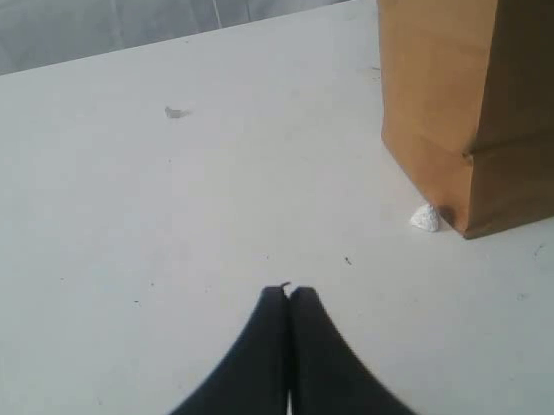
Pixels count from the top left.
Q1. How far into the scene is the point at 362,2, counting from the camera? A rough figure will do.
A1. 689 millimetres

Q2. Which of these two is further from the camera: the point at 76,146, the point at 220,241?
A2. The point at 76,146

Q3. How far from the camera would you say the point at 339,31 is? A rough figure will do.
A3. 623 millimetres

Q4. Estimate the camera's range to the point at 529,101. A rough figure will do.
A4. 269 millimetres

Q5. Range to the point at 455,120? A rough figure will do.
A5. 295 millimetres

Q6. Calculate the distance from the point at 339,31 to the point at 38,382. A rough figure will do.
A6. 513 millimetres

